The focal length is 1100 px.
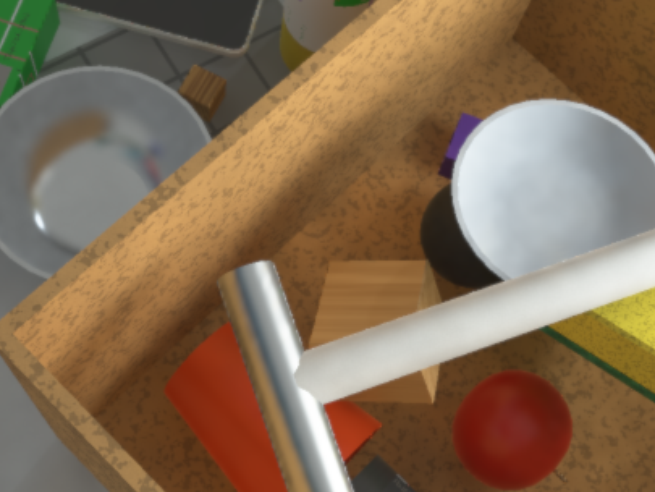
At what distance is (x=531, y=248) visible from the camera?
543 millimetres

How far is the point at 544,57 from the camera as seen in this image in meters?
0.736

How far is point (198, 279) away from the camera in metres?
0.579

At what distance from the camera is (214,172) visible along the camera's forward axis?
1.539 feet

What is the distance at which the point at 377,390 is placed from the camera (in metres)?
0.563

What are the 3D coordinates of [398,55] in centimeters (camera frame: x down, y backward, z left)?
(-9.6, -55.9, -3.6)

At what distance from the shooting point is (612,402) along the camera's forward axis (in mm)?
667

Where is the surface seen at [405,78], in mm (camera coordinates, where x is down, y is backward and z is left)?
(-91, -604, -42)

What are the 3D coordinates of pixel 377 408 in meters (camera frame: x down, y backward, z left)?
(0.096, -0.650, -0.030)

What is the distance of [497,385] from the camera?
23.72 inches

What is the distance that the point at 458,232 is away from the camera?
0.629 m

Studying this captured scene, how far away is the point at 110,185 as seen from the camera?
0.680 meters
